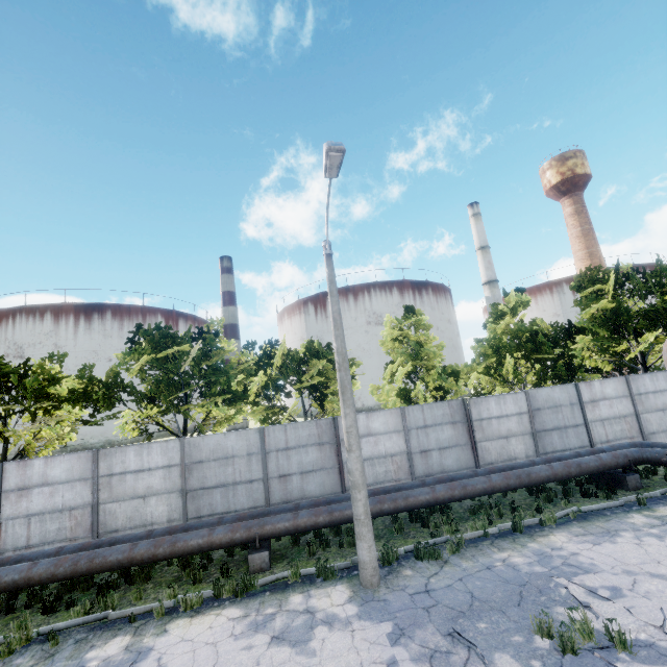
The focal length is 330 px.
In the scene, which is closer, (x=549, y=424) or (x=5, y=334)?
(x=549, y=424)

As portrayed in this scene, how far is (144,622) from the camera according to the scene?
25.3 ft

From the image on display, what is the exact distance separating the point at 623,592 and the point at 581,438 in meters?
10.1

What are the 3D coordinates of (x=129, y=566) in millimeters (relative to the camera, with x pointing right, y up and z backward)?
(-5441, -6220, -8906)

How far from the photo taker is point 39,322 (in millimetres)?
68812

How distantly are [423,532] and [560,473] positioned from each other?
5173mm

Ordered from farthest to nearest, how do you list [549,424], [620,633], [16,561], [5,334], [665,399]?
[5,334], [665,399], [549,424], [16,561], [620,633]

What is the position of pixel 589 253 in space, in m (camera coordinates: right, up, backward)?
(45.10, 14.05, -58.78)

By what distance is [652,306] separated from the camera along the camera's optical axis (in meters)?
18.0

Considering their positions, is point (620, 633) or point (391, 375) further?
point (391, 375)

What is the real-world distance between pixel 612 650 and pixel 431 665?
2.89 meters

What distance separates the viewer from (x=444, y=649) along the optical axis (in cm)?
583

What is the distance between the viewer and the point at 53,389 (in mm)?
16375

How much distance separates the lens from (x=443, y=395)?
1716 centimetres

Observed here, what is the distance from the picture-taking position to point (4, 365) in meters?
15.6

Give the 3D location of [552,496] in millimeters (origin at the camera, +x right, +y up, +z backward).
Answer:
(7647, -5685, -11625)

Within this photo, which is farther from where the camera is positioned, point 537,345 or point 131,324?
point 131,324

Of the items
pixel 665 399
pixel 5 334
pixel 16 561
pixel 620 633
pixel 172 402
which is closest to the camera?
pixel 620 633

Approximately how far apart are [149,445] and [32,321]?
79247mm

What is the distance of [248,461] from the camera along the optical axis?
12547mm

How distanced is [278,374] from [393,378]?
6.00 metres

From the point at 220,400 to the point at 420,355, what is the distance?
9.50 m

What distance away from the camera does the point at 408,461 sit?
13641mm
